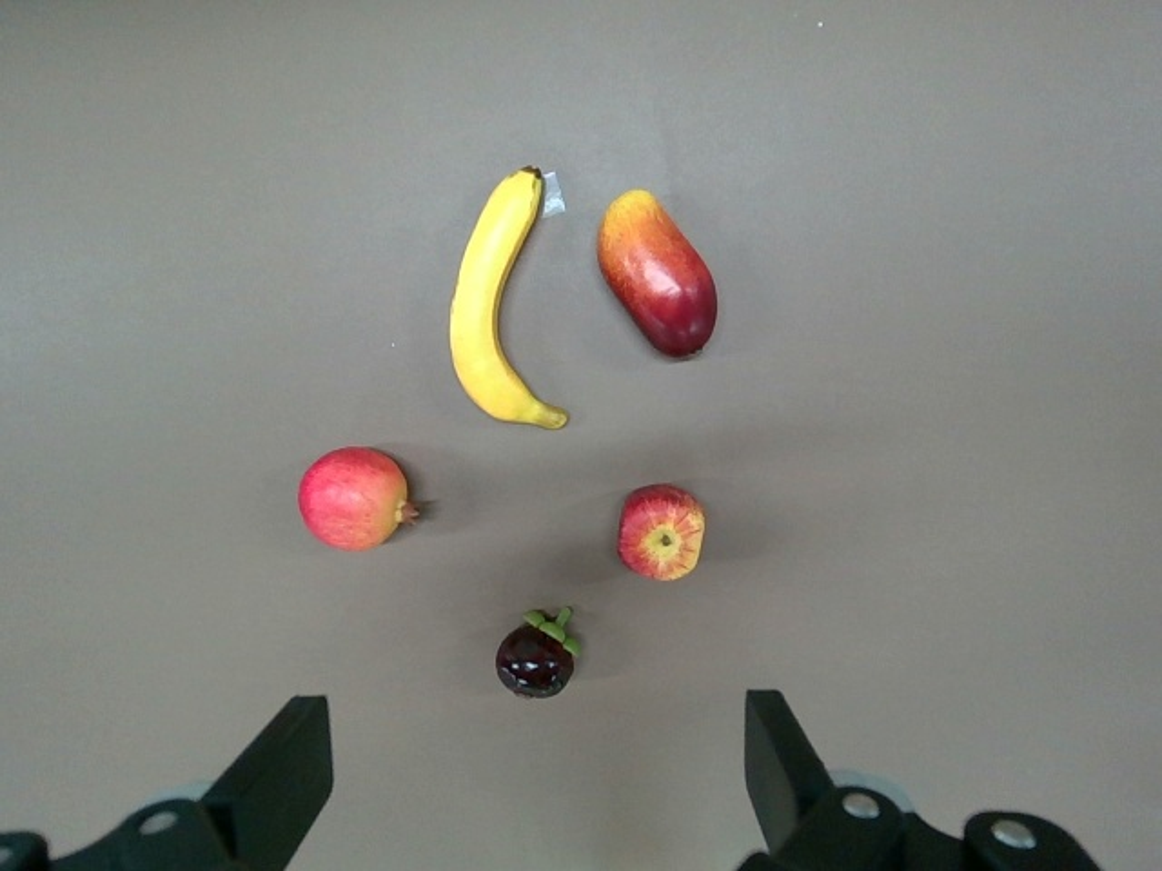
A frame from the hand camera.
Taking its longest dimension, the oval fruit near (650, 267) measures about 11.4 cm.
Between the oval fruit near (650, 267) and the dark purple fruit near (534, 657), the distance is 30.3 cm.
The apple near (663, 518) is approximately 6.0 cm in width.
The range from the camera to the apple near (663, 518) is 50.4 cm.
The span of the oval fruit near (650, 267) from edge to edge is 6.1 cm.
